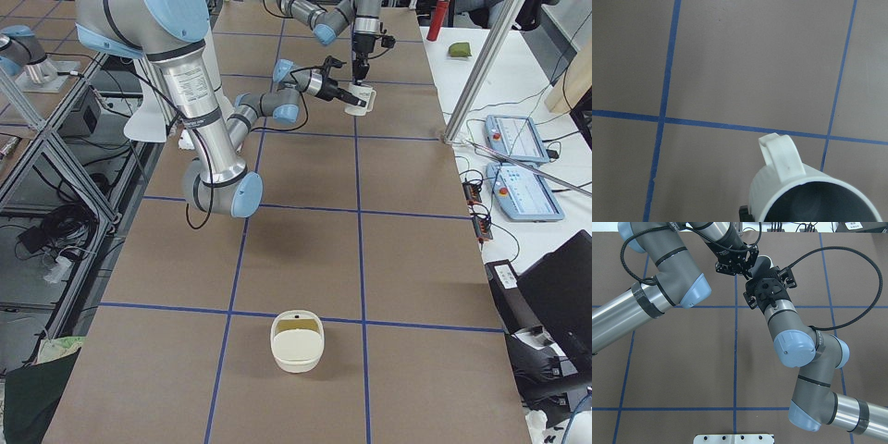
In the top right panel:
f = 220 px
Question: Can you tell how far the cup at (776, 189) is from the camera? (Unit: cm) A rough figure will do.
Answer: About 17 cm.

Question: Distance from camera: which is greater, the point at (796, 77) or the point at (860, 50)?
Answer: The point at (860, 50).

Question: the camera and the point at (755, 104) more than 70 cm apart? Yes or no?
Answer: No.

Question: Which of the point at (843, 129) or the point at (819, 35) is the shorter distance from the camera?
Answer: The point at (819, 35).

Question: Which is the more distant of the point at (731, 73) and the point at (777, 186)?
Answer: The point at (731, 73).

